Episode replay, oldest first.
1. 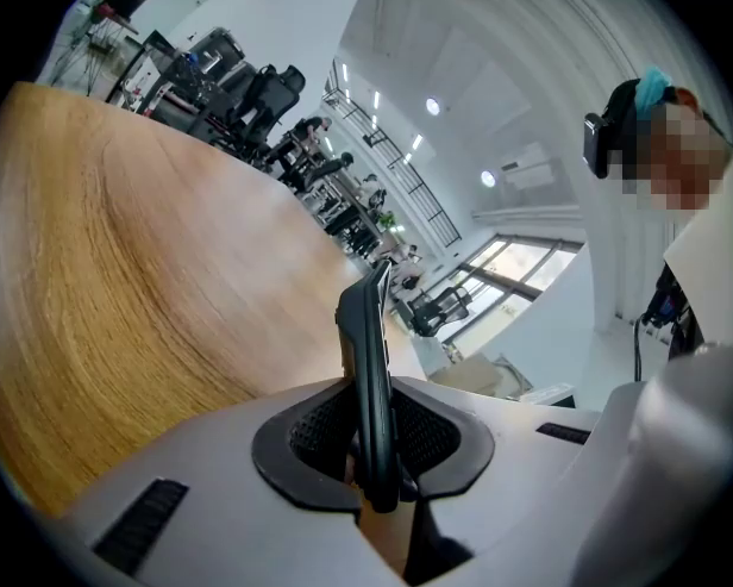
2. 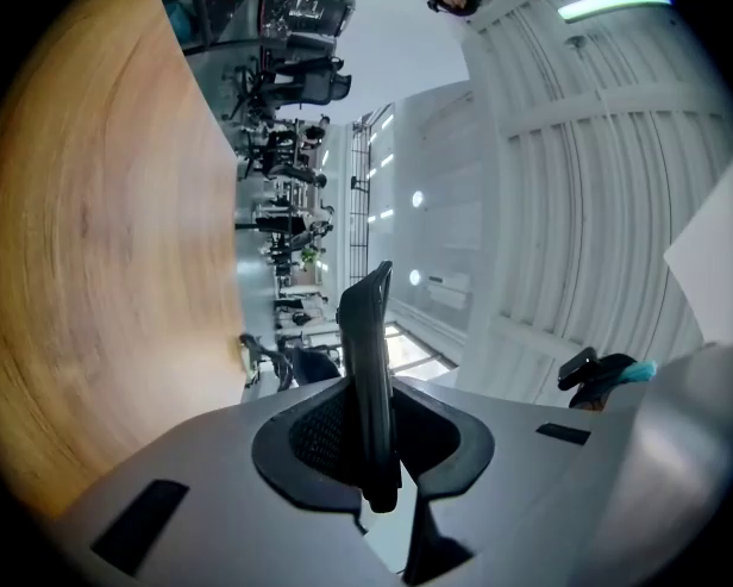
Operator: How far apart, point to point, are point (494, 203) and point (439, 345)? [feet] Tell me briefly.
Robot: ~15.7ft
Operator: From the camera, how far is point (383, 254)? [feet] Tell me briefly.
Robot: It's roughly 23.2ft from the lens.
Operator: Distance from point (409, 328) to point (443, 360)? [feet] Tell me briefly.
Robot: Roughly 6.3ft in a straight line.
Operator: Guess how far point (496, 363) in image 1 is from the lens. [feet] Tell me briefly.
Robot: Roughly 7.0ft.
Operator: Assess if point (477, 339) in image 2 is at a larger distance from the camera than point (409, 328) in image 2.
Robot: No.
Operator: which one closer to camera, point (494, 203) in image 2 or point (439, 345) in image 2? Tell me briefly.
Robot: Point (494, 203) in image 2 is nearer the lens.
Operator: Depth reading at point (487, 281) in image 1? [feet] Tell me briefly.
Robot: Approximately 14.1ft.
